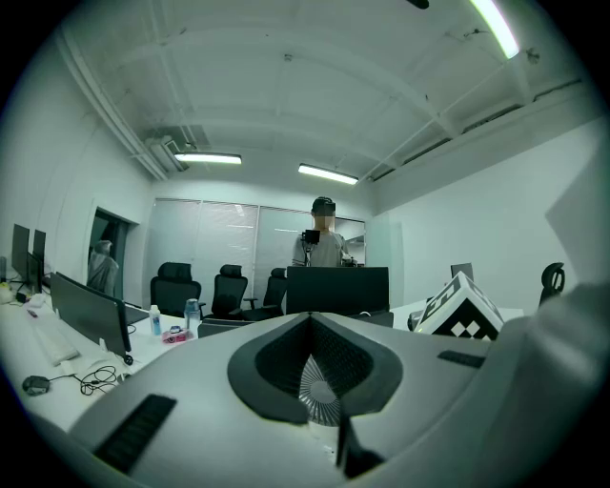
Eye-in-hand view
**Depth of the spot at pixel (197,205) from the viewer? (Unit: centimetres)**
238.3 centimetres

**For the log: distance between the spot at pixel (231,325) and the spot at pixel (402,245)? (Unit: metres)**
3.219 metres

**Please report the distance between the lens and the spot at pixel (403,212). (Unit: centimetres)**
271.1 centimetres

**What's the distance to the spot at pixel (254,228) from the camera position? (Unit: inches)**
104.0 inches

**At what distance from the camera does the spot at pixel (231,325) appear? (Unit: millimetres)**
429 millimetres

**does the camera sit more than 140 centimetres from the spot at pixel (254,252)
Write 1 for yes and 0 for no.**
1

